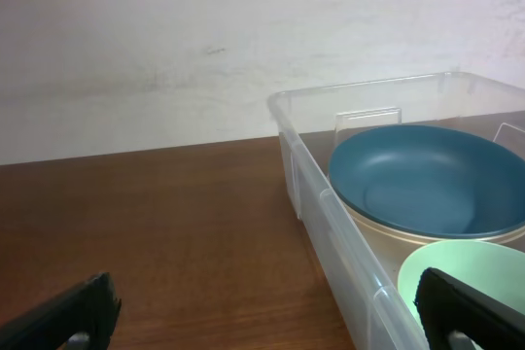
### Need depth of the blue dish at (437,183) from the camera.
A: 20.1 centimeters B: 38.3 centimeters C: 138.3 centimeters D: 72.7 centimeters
B: 38.3 centimeters

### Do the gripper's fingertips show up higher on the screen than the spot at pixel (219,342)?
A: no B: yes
B: yes

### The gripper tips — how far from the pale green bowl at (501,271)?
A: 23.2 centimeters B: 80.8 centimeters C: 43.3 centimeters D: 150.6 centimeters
A: 23.2 centimeters

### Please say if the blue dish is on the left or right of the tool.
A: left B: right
B: right

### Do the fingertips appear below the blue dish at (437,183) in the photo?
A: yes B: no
A: yes

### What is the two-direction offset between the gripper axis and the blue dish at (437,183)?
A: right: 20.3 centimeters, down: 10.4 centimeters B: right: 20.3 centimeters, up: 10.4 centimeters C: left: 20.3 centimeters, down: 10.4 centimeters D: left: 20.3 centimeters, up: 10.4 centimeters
A: right: 20.3 centimeters, down: 10.4 centimeters

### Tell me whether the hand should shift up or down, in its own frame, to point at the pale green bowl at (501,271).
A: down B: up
A: down

